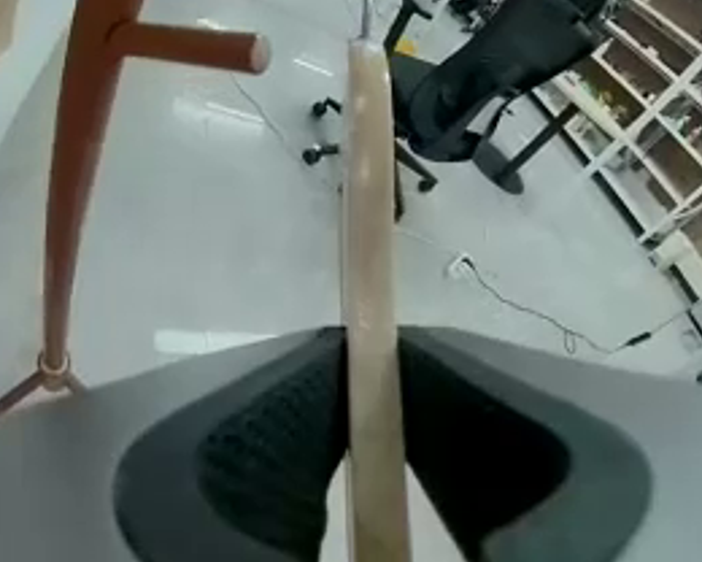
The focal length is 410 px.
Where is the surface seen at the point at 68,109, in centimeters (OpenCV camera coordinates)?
(-16.5, -8.7, 19.4)

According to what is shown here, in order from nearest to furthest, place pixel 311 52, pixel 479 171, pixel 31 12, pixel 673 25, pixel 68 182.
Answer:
pixel 68 182 → pixel 31 12 → pixel 311 52 → pixel 479 171 → pixel 673 25

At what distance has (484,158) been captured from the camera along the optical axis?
252.6 cm

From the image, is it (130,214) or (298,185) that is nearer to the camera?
(130,214)

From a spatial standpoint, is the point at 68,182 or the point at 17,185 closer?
the point at 68,182

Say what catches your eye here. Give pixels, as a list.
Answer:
- bar [363,239]

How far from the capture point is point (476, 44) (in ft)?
3.384

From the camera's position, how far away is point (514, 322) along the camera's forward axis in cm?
175.8

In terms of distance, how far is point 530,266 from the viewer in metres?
2.120

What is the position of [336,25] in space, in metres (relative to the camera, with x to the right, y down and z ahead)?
(-0.121, -1.765, 2.466)

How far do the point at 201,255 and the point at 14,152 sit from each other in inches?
22.98

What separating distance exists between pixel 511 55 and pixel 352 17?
2.188 meters

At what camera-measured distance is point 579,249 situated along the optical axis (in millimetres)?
2650

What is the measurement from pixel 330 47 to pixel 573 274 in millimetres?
2084

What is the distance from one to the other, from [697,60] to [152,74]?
192.09 inches

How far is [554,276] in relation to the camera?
2.206m

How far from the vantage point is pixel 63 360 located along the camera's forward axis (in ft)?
1.857

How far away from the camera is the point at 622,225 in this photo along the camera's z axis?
3710 mm
